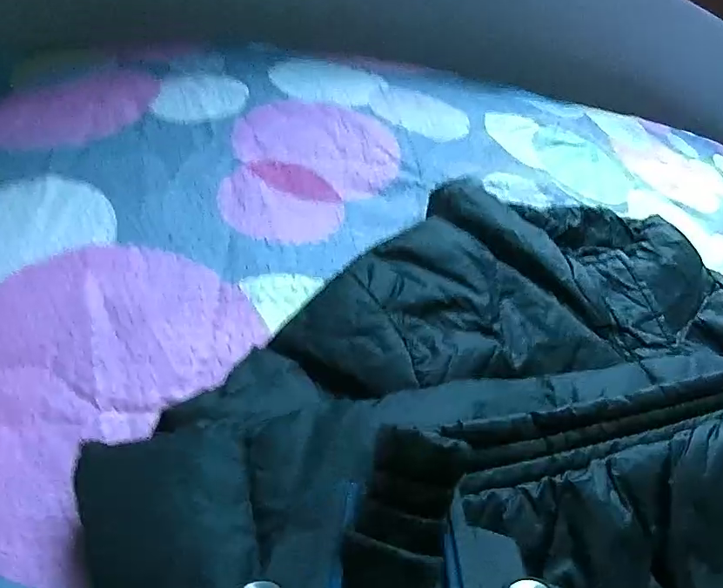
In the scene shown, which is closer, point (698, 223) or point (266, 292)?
point (266, 292)

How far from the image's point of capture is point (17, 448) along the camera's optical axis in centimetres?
17.1

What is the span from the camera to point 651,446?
0.522 ft

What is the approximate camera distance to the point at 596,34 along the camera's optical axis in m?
0.638

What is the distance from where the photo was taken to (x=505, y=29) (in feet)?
2.006

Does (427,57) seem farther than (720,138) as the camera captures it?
No

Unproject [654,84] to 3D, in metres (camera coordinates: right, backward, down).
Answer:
(0.443, -0.703, -0.340)

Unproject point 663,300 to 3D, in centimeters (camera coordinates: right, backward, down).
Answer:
(19.4, -30.9, 0.0)

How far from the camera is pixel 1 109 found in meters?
0.343

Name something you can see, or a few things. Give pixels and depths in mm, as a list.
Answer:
- black puffer jacket (658, 476): 154 mm

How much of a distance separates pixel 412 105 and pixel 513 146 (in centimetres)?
9.4

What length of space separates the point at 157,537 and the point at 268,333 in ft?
0.400

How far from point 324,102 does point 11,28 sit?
36.9 cm

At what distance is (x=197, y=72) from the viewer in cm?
42.9

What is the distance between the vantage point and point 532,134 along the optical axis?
475 millimetres

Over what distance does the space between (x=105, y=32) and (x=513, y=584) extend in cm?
60.5

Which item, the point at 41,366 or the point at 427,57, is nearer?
the point at 41,366

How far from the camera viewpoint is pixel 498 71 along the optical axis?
2.115 feet
